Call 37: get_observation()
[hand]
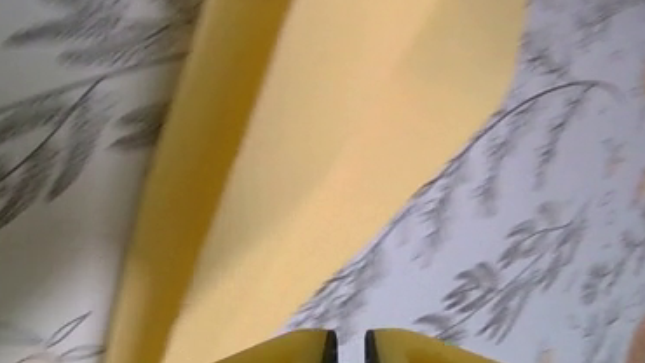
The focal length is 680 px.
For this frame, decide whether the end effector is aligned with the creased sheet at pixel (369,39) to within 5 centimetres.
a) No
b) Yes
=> b) Yes
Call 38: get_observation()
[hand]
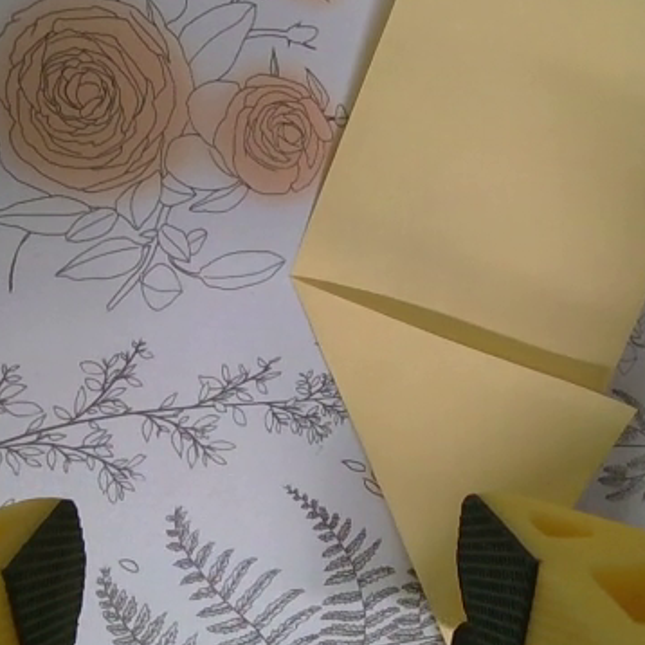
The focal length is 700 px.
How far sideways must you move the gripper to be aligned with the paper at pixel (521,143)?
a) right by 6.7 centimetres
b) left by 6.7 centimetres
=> a) right by 6.7 centimetres
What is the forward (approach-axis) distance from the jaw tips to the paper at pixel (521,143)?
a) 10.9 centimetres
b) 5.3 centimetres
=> a) 10.9 centimetres
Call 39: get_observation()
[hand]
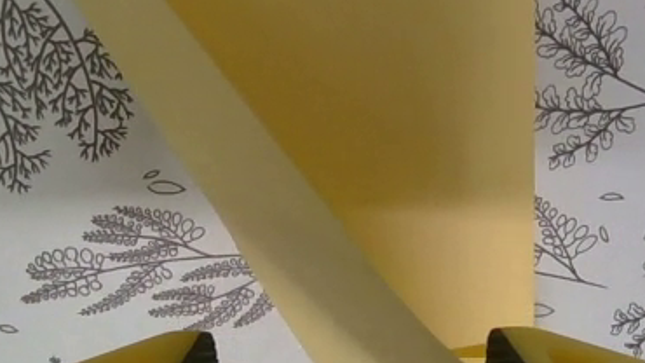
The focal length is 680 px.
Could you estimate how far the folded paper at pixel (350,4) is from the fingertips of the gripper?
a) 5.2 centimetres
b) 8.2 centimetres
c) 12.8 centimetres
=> a) 5.2 centimetres
